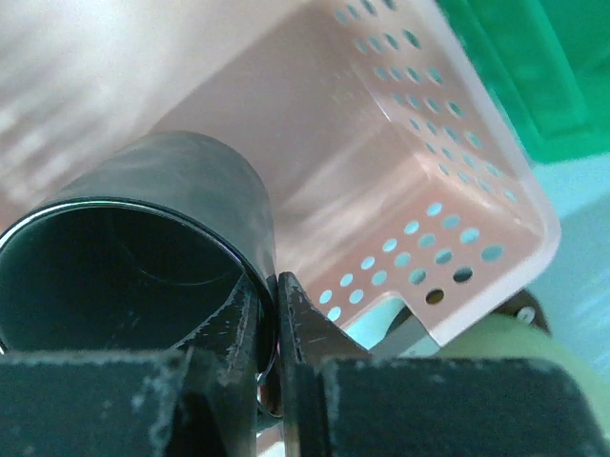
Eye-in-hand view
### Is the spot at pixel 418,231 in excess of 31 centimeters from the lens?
no

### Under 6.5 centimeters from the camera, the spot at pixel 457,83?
no

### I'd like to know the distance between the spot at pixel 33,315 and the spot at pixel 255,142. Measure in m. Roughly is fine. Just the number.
0.13

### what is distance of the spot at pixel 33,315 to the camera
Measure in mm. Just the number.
134

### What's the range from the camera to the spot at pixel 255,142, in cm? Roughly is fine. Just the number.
21

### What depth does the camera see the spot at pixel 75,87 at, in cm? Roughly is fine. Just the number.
18

